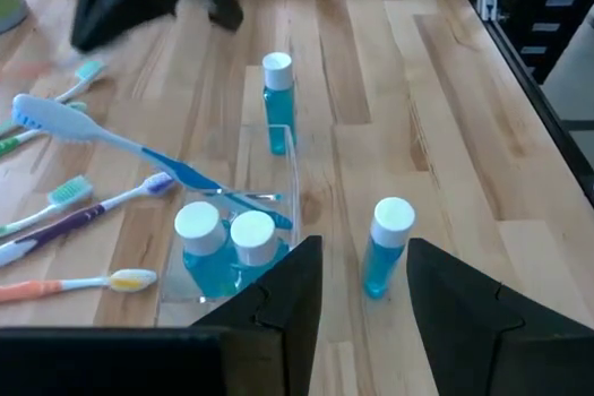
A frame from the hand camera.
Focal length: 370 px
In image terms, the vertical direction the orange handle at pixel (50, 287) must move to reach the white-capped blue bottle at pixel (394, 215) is up.
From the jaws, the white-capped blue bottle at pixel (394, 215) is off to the right as seen in the photo.
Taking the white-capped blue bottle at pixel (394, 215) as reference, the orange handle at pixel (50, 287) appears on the left side in the photo.
